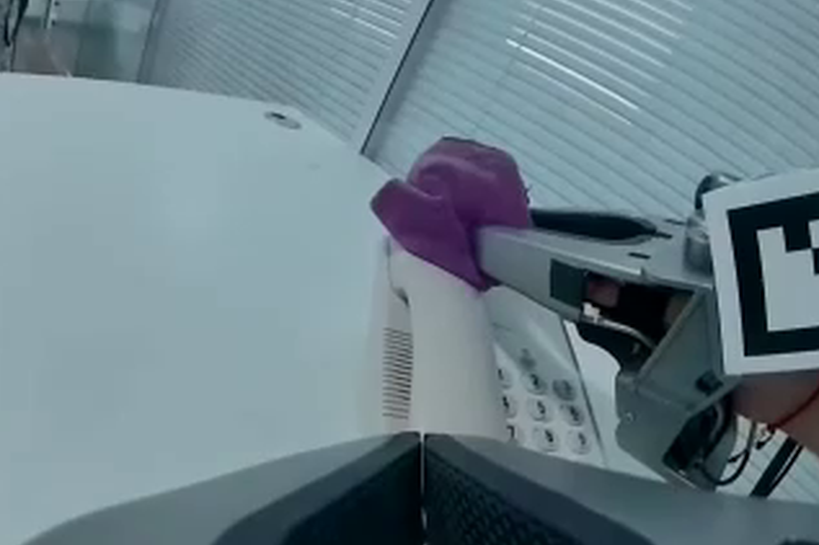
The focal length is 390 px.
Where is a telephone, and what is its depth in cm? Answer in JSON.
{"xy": [515, 357], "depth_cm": 27.2}
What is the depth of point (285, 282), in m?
0.319
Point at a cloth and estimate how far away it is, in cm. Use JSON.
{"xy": [448, 197], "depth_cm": 22.1}
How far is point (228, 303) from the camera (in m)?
0.270
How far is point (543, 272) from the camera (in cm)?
18.1
